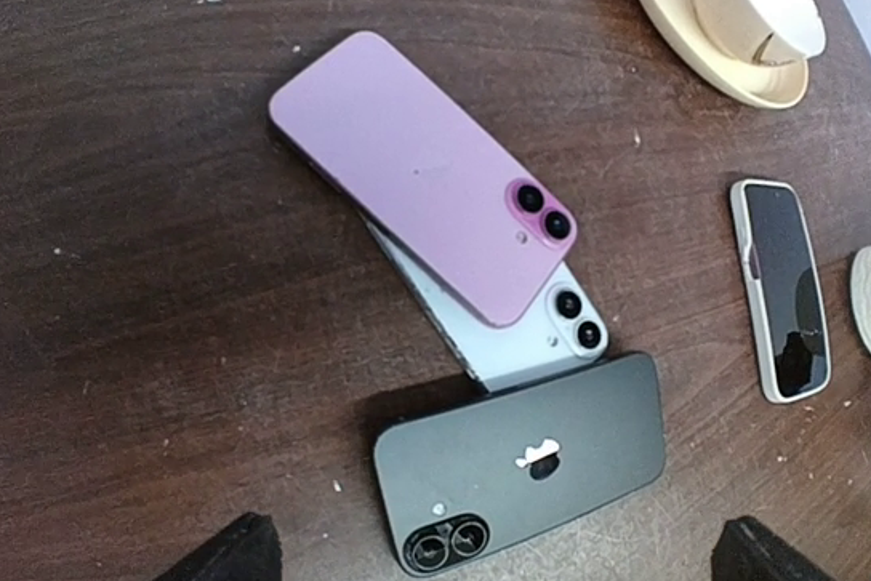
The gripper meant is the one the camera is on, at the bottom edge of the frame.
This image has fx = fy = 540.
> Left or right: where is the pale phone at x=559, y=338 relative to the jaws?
right
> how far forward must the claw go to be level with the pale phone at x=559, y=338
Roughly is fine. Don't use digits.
fifteen centimetres
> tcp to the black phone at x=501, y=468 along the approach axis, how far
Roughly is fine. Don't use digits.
ten centimetres
